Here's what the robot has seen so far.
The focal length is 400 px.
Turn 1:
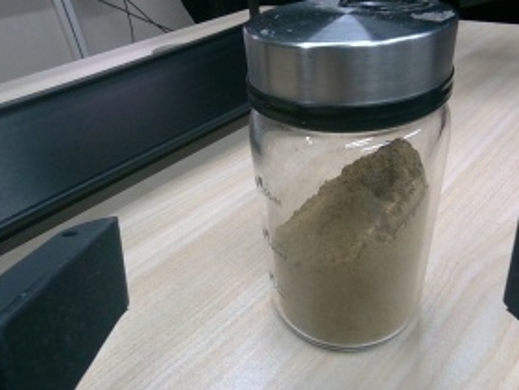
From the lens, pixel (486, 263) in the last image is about 19.3 cm away.
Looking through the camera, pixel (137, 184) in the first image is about 31.5 cm away.
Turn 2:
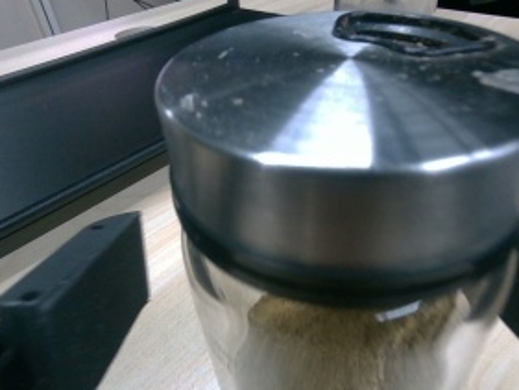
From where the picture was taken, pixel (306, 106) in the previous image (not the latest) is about 11.4 cm away.
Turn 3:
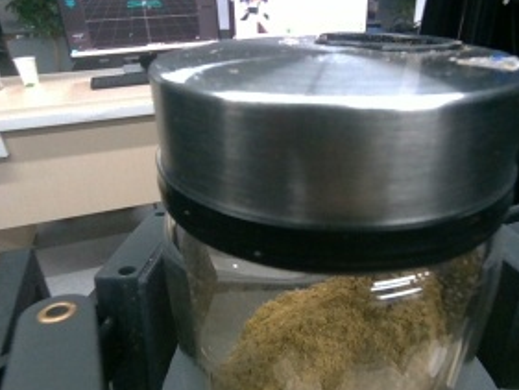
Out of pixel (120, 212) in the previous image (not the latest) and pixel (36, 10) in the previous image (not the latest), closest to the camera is pixel (120, 212) in the previous image (not the latest).
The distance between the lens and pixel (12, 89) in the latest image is 154.9 cm.
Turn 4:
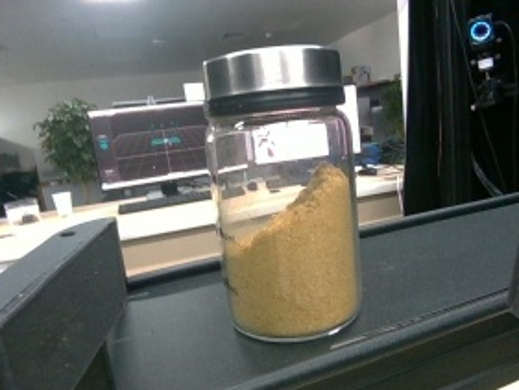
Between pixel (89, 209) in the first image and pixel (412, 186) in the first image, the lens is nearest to pixel (412, 186) in the first image.
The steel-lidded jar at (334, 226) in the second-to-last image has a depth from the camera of 5.3 cm.
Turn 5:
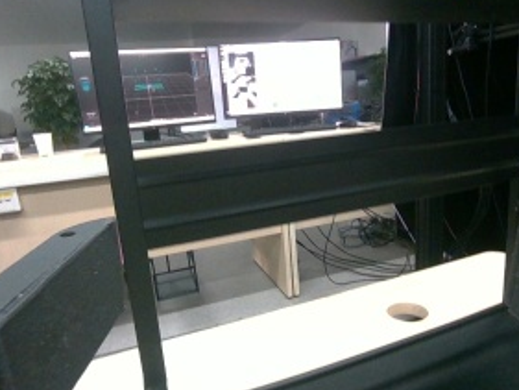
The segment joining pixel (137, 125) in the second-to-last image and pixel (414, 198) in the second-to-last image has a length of 126.2 cm.
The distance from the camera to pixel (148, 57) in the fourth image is 451.9 cm.
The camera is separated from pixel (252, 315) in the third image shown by 6.1 cm.
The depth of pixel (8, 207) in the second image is 25.9 cm.
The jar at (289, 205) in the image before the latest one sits 15.0 cm from the camera.
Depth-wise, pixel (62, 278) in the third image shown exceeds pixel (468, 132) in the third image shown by 172.0 cm.
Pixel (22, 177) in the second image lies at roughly 28.6 cm from the camera.
